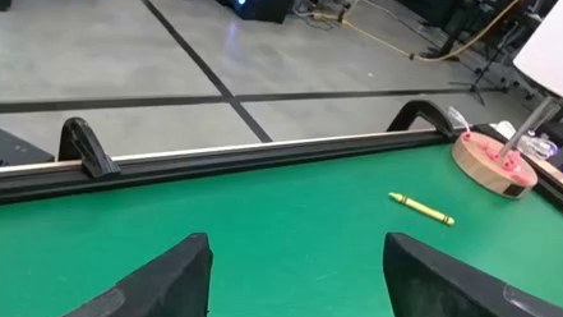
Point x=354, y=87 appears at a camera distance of 2049 mm.
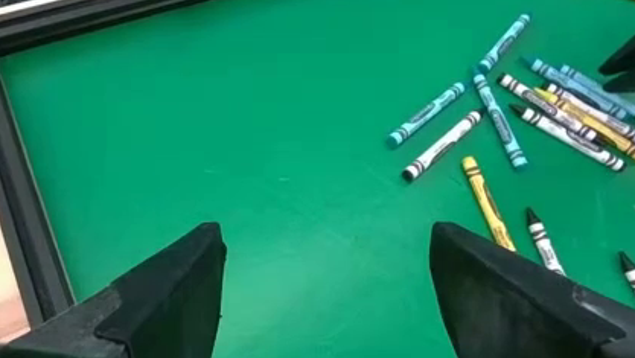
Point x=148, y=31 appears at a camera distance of 309 mm.
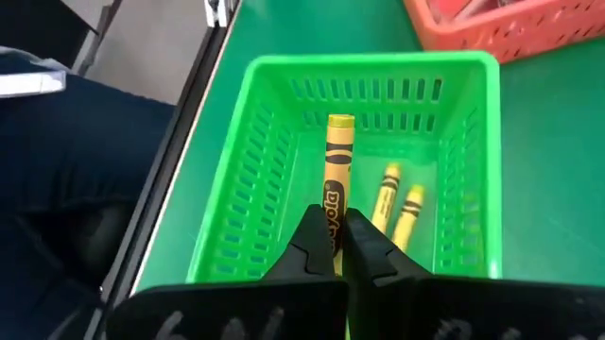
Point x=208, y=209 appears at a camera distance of 133 mm.
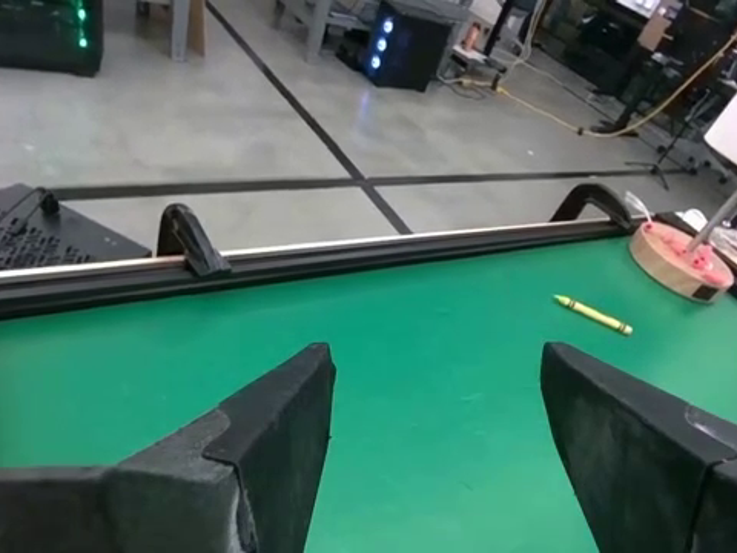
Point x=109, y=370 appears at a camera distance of 272 mm.
